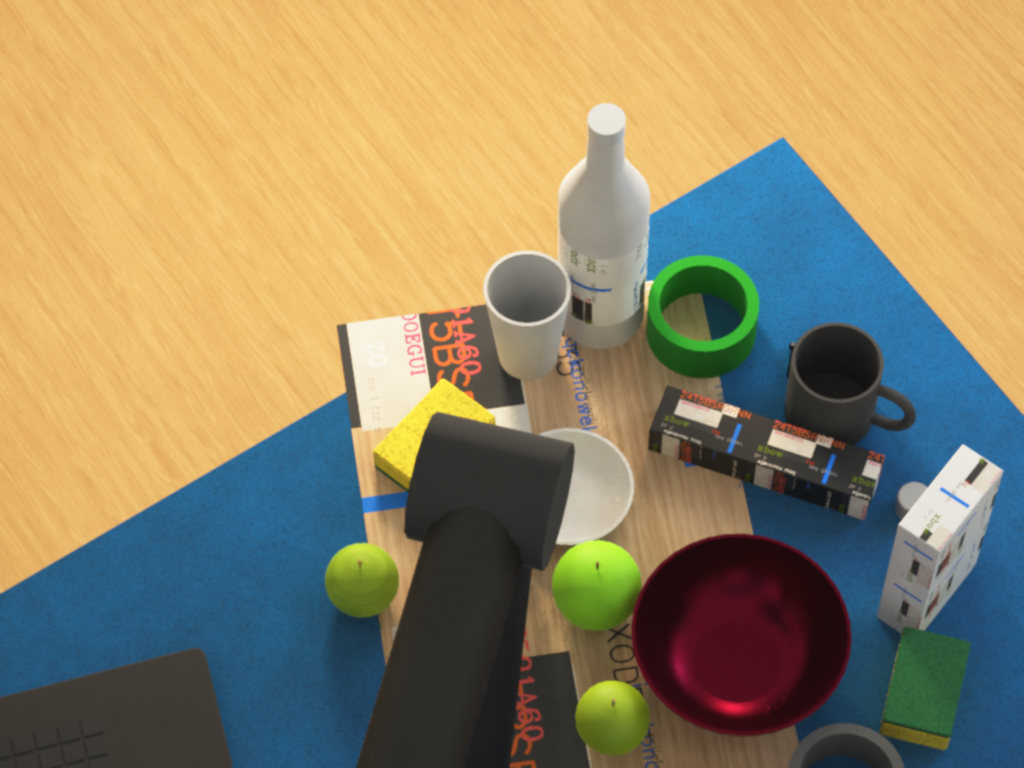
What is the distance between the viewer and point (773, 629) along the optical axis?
2413 mm

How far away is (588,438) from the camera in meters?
2.486

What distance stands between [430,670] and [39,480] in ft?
5.575

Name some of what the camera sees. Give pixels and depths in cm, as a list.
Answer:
- bottle (604, 236): 238.8 cm
- bowl (741, 634): 241.3 cm

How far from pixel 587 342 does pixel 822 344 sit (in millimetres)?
207

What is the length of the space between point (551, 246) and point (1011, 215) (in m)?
0.578

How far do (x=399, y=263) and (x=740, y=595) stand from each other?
4.242ft

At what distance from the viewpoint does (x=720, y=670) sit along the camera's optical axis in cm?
239.7

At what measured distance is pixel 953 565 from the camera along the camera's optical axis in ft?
7.718

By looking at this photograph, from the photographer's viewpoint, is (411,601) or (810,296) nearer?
(411,601)

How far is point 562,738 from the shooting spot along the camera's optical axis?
7.789ft

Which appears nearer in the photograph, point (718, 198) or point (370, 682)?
point (370, 682)

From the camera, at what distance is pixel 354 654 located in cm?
241.3

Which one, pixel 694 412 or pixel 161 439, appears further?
pixel 161 439

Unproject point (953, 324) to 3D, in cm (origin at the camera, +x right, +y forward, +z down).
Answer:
(54.2, 357.6, -7.3)

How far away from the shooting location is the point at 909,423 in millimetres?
2459

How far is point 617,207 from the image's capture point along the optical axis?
2372 mm

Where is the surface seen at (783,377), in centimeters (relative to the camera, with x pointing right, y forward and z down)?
(23.6, 253.5, -0.6)
